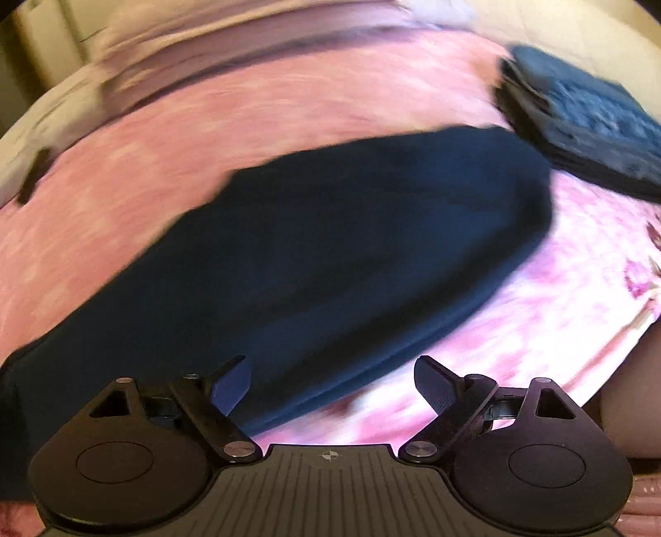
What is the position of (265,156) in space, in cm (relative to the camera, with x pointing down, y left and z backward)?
(-14.1, 6.3, -32.1)

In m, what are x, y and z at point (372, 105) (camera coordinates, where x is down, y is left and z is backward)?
(-0.239, -0.067, -0.364)

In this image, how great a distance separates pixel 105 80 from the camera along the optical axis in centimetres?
45.1

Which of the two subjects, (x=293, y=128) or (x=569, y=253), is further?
(x=293, y=128)

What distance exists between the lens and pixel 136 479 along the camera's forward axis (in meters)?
0.041

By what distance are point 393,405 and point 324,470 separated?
0.454 ft

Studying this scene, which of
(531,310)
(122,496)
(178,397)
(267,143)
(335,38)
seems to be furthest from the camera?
(335,38)

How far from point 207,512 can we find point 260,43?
0.767 m

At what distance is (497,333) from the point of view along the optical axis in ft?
0.612

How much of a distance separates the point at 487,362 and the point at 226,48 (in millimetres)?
735

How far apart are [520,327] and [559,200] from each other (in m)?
0.175

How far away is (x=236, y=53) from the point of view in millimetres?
533

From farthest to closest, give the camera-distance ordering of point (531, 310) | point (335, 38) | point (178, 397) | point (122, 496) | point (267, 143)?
point (335, 38) → point (267, 143) → point (531, 310) → point (178, 397) → point (122, 496)

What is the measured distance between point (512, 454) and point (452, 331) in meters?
0.151

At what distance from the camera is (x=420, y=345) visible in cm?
18.8

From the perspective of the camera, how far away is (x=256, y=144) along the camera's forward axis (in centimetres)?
33.8

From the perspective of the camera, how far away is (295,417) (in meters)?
0.174

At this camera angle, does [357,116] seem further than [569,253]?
Yes

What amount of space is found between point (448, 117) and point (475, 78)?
19.2 cm

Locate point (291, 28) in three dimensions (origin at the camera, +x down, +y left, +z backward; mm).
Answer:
(-573, 69, -519)

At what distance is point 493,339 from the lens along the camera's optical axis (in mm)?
185

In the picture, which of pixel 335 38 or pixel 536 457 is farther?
pixel 335 38

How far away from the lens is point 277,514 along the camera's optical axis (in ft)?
0.131
